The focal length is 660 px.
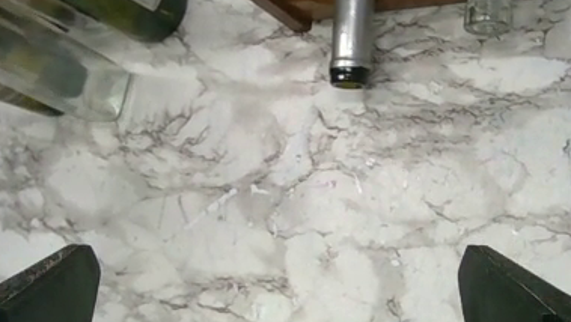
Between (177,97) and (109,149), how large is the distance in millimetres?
90

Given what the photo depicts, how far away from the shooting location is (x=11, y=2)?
1.884 feet

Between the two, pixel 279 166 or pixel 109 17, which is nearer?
pixel 279 166

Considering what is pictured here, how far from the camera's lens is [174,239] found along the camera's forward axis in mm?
550

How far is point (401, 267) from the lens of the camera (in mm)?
434

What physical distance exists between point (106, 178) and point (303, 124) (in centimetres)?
21.6

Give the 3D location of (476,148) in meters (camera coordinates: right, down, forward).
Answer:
(0.125, -0.008, 0.424)

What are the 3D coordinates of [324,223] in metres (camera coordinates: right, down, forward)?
(0.029, 0.046, 0.474)

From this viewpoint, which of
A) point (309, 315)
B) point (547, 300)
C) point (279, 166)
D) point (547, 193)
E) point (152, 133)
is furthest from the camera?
point (152, 133)

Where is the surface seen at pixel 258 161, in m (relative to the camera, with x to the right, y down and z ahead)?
(-0.021, 0.001, 0.520)

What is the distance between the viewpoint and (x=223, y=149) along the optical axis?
1.779 feet

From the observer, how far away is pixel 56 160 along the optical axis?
25.97 inches

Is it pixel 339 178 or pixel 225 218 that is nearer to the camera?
pixel 339 178

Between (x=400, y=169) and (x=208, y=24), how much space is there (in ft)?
0.77

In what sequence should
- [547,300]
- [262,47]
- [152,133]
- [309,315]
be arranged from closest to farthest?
[547,300] < [309,315] < [262,47] < [152,133]

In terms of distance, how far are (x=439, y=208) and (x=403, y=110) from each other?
0.249 feet

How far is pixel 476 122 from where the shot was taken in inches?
16.83

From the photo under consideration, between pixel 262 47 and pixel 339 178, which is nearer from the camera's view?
pixel 339 178

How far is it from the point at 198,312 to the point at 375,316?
6.13 inches

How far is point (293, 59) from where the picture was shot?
0.52 metres

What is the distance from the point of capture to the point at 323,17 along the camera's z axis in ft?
1.67

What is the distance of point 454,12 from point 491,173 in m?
0.12

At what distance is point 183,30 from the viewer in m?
0.60
